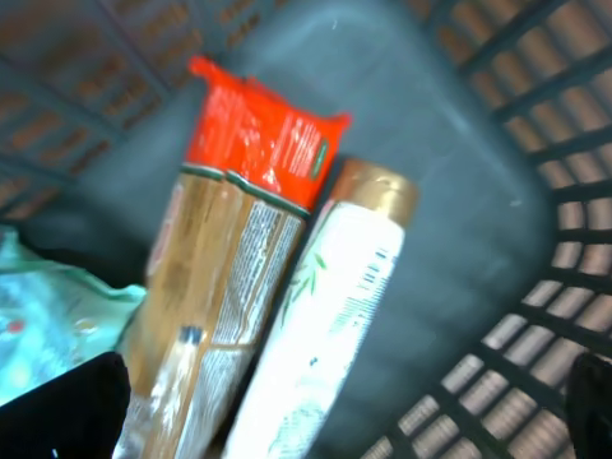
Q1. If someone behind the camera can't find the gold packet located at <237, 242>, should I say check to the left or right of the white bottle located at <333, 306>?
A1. Left

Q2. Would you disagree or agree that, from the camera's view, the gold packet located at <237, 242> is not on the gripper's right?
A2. Agree

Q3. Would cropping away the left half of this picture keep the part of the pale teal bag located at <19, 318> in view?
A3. No

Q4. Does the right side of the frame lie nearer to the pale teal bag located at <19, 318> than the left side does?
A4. No

